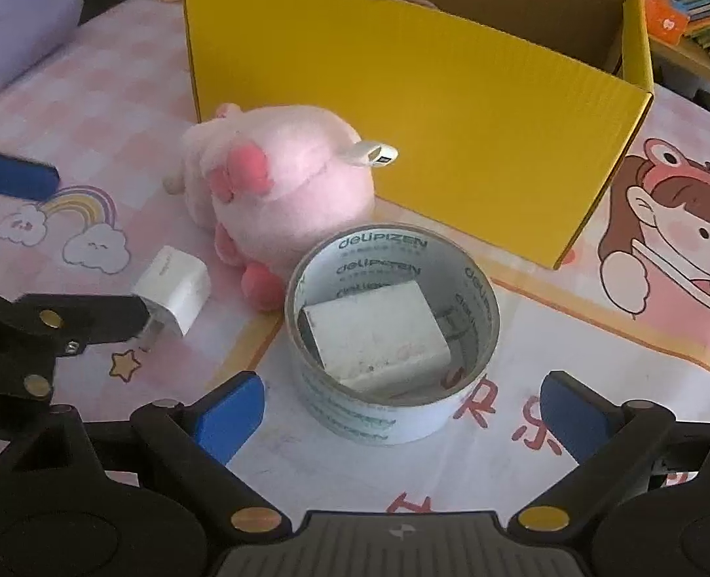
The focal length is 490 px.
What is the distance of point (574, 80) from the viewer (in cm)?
16.7

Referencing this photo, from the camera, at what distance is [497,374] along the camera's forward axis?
0.712 ft

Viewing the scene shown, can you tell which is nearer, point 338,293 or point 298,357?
point 298,357

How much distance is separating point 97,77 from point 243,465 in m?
0.329

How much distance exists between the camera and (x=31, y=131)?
295 millimetres

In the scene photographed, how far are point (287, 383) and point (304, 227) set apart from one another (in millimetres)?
68

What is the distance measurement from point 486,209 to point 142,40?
0.344 meters

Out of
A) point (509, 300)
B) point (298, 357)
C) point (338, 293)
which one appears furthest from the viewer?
point (509, 300)

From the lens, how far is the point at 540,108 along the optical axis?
0.184 metres

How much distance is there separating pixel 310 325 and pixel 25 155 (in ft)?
0.842

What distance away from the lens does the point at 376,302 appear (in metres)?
0.203

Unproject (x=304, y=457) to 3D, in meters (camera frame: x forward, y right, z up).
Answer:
(0.191, -0.021, -0.069)

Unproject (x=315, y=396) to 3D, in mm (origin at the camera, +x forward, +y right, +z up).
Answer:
(180, -15, -40)

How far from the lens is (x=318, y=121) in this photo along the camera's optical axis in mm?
191

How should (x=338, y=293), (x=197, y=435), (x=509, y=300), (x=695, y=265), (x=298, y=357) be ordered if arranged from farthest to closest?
(x=695, y=265) → (x=509, y=300) → (x=338, y=293) → (x=298, y=357) → (x=197, y=435)

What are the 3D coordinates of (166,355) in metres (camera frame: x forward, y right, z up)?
(0.211, -0.087, -0.031)

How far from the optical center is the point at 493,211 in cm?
24.0

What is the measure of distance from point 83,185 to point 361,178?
18.6cm

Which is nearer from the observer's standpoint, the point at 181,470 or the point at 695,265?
the point at 181,470

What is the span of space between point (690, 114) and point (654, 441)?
0.467 m

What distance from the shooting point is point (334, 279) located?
8.21 inches

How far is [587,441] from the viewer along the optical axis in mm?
100

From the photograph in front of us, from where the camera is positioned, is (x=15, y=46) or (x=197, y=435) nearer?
(x=197, y=435)
